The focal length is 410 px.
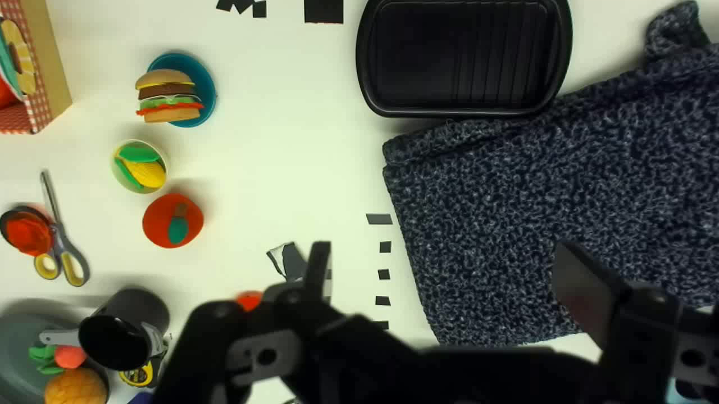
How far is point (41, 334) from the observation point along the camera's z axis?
718 mm

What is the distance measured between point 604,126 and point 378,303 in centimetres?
42.6

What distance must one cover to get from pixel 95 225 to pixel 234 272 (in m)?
0.237

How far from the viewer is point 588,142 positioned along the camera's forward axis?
0.503 m

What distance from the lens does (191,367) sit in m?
0.088

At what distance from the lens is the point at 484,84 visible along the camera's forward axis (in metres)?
0.536

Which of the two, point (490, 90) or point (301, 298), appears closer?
point (301, 298)

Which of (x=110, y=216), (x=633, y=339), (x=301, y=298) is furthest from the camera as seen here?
(x=110, y=216)

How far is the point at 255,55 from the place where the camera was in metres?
0.552

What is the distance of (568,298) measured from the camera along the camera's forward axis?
0.147 metres

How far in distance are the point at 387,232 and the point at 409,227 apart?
9.1 cm

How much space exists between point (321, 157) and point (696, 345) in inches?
20.75

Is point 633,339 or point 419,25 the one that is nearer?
point 633,339

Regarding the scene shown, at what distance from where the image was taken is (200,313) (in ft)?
0.347

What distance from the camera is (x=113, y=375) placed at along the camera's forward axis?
80.3 centimetres

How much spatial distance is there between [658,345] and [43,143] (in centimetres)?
77.3

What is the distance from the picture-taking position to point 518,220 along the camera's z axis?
1.830ft

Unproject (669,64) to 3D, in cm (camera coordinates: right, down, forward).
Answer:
(35.8, -16.1, 47.9)

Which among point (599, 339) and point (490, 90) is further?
point (490, 90)

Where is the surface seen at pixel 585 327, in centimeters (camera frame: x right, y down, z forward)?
(7.4, 4.1, 13.6)

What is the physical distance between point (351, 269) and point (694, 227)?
461 mm

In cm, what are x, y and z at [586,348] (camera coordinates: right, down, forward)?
(37.9, 24.5, 69.4)

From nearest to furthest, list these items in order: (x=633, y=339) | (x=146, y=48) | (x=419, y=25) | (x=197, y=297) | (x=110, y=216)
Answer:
(x=633, y=339), (x=419, y=25), (x=146, y=48), (x=110, y=216), (x=197, y=297)
